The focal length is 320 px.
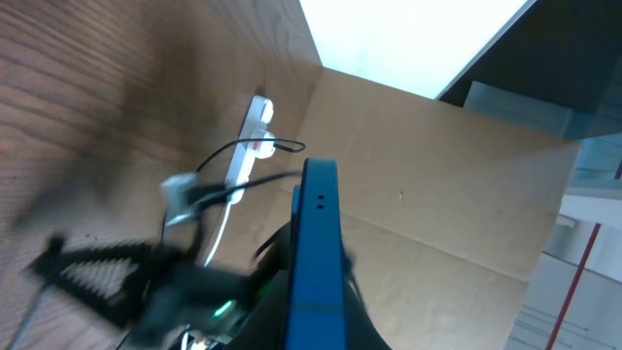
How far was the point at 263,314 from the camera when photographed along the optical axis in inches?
2.60

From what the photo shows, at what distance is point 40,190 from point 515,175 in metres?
0.99

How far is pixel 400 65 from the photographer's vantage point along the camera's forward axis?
772mm

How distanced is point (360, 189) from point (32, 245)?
0.79 m

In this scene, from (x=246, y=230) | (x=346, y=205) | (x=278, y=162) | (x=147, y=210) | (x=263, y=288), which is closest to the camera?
(x=263, y=288)

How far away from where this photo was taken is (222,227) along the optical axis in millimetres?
630

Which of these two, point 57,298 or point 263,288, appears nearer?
point 263,288

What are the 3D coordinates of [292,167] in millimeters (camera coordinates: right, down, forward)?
(-69, -24, 1000)

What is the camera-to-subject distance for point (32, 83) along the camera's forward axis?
21.5 cm

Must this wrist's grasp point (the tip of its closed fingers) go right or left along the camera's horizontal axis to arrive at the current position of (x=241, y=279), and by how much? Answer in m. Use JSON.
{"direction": "left", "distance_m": 0.062}

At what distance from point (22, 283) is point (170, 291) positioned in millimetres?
139

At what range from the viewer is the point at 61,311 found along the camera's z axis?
1.024 feet

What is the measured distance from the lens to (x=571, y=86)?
0.74 meters

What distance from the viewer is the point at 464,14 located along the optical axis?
491mm

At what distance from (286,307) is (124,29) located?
0.977ft

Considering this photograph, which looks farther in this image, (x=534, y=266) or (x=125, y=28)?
(x=534, y=266)

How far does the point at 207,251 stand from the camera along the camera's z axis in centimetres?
62.9

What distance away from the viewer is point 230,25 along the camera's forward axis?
423mm

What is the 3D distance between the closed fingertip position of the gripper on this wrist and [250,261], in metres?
0.95

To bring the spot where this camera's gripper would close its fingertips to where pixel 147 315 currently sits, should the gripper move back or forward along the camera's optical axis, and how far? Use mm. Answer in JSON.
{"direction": "forward", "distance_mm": 128}

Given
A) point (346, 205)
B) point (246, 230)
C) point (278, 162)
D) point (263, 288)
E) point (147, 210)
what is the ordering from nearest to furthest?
point (263, 288), point (147, 210), point (246, 230), point (278, 162), point (346, 205)

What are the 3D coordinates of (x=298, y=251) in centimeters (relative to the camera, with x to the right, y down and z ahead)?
(-0.4, 2.0, 8.2)

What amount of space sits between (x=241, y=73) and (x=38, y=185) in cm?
32.4

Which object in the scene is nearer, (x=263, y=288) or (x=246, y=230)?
(x=263, y=288)

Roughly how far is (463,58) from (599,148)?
121.40 inches

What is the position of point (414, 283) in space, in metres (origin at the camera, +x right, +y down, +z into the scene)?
(0.293, 0.314, 0.915)

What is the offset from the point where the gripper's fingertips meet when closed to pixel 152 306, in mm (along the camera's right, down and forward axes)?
(-116, 62, 132)
